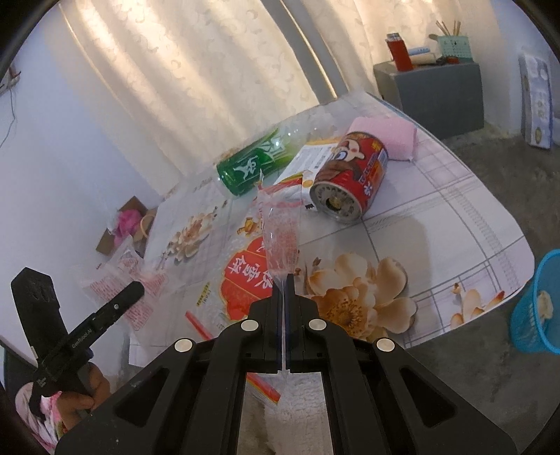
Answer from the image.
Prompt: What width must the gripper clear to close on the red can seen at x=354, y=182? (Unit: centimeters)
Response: 6.0 centimeters

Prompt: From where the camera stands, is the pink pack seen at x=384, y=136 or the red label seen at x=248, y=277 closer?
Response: the red label

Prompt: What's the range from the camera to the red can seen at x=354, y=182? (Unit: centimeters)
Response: 18.4 centimeters

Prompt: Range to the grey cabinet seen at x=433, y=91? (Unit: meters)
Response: 0.626 meters

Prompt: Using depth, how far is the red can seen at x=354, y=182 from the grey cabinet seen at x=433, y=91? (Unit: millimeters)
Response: 919 millimeters

